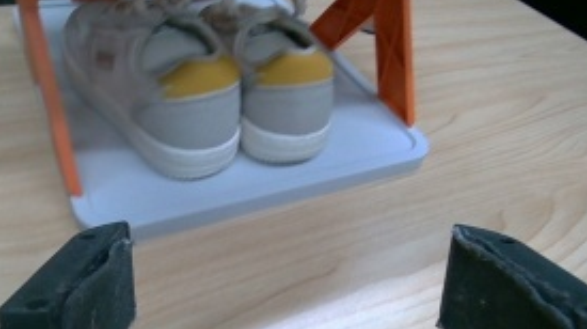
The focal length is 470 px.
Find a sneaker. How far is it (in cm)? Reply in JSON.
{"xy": [154, 71], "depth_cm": 24.2}
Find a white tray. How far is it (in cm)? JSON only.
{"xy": [376, 150], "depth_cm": 31.4}
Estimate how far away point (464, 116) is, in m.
0.379
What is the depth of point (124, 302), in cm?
8.9
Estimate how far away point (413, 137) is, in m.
0.328
